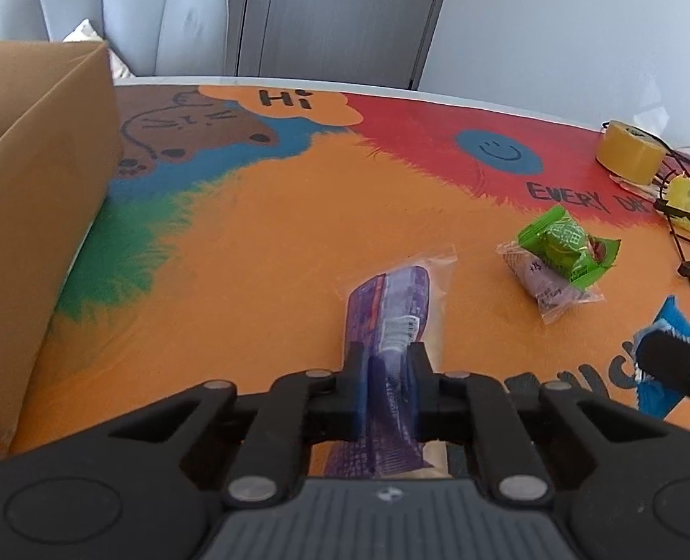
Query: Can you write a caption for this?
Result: A black gripper reaches toward a purple wrapped snack on a brightly painted table.
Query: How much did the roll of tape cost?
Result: The photo can't show what the tape cost, so I can't tell.
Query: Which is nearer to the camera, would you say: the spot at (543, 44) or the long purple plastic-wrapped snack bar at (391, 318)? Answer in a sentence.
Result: That's the long purple plastic-wrapped snack bar at (391, 318).
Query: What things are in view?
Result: A painted table, a cardboard box, several wrapped snacks or candies, a roll of yellow tape, some black cable and a black gripper are in view.
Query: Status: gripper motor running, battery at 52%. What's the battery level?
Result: 52%
